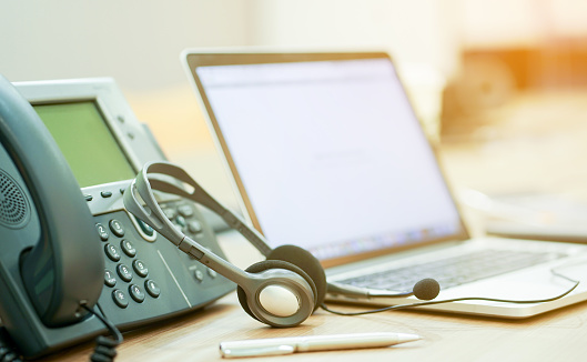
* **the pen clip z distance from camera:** 0.71 metres.
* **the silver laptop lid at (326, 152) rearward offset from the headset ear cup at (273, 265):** 0.25 metres.
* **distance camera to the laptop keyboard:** 0.94 metres.
